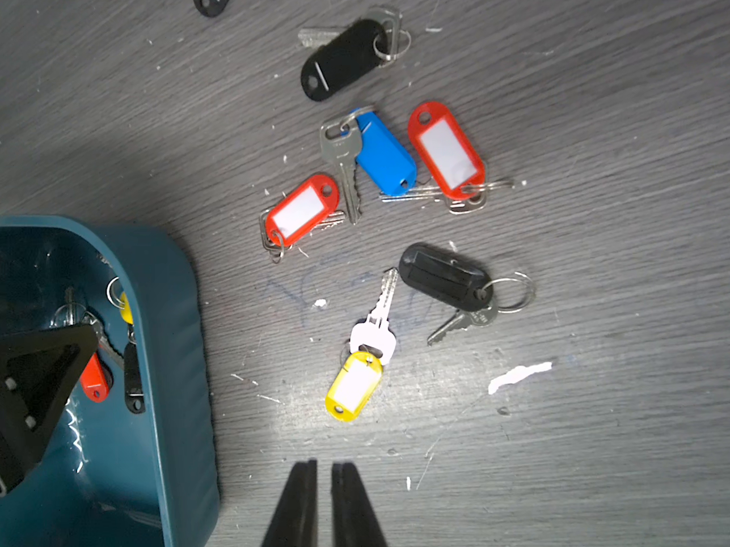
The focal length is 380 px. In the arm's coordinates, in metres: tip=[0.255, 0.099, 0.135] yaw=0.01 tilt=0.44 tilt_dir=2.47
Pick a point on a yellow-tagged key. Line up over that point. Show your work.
Yellow-tagged key: pixel (357, 381)
Spot straight below the gripper: (416, 316)
Offset right in the picture ≈ -0.032 m
Offset up in the picture ≈ -0.040 m
Picture right, in the arm's axes = (cos(yaw), sin(yaw)) = (cos(0.01), sin(0.01)) = (1.000, 0.010)
Picture up, in the arm's axes = (-sin(yaw), cos(yaw)) = (-0.010, 1.000)
Move = offset right · picture right + offset up · picture up = -0.032 · (1.000, 0.010) + (-0.040) · (-0.010, 1.000) = (-0.032, -0.040) m
Target = tip + move = (0.255, 0.099) + (-0.032, -0.040) = (0.223, 0.059) m
Length of the move = √((-0.032)² + (-0.040)²) = 0.051 m
Lined up before the move (within 0.02 m)? 0.051 ≥ 0.02, so no
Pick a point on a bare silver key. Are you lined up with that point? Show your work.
Bare silver key: pixel (371, 336)
Spot straight below the gripper: (416, 316)
Offset right in the picture ≈ -0.025 m
Offset up in the picture ≈ -0.014 m
Picture right, in the arm's axes = (cos(yaw), sin(yaw)) = (cos(0.01), sin(0.01)) = (1.000, 0.010)
Picture up, in the arm's axes = (-sin(yaw), cos(yaw)) = (-0.010, 1.000)
Move = offset right · picture right + offset up · picture up = -0.025 · (1.000, 0.010) + (-0.014) · (-0.010, 1.000) = (-0.025, -0.014) m
Target = tip + move = (0.255, 0.099) + (-0.025, -0.014) = (0.230, 0.085) m
Length of the move = √((-0.025)² + (-0.014)²) = 0.029 m
Lined up (within 0.02 m)? 0.029 ≥ 0.02, so no
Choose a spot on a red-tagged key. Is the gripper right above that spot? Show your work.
Red-tagged key: pixel (436, 136)
Spot straight below the gripper: (416, 316)
Offset right in the picture ≈ 0.006 m
Offset up in the picture ≈ 0.090 m
Picture right, in the arm's axes = (cos(yaw), sin(yaw)) = (cos(0.01), sin(0.01)) = (1.000, 0.010)
Picture up, in the arm's axes = (-sin(yaw), cos(yaw)) = (-0.010, 1.000)
Move = offset right · picture right + offset up · picture up = 0.006 · (1.000, 0.010) + 0.090 · (-0.010, 1.000) = (0.005, 0.090) m
Target = tip + move = (0.255, 0.099) + (0.005, 0.090) = (0.260, 0.189) m
Length of the move = √(0.005² + 0.090²) = 0.090 m
Lined up (within 0.02 m)? 0.090 ≥ 0.02, so no
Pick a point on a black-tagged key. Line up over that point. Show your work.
Black-tagged key: pixel (436, 272)
Spot straight below the gripper: (416, 316)
Offset right in the picture ≈ 0.009 m
Offset up in the picture ≈ 0.025 m
Picture right, in the arm's axes = (cos(yaw), sin(yaw)) = (cos(0.01), sin(0.01)) = (1.000, 0.010)
Picture up, in the arm's axes = (-sin(yaw), cos(yaw)) = (-0.010, 1.000)
Move = offset right · picture right + offset up · picture up = 0.009 · (1.000, 0.010) + 0.025 · (-0.010, 1.000) = (0.009, 0.025) m
Target = tip + move = (0.255, 0.099) + (0.009, 0.025) = (0.264, 0.124) m
Length of the move = √(0.009² + 0.025²) = 0.027 m
Lined up before the move (within 0.02 m)? 0.027 ≥ 0.02, so no
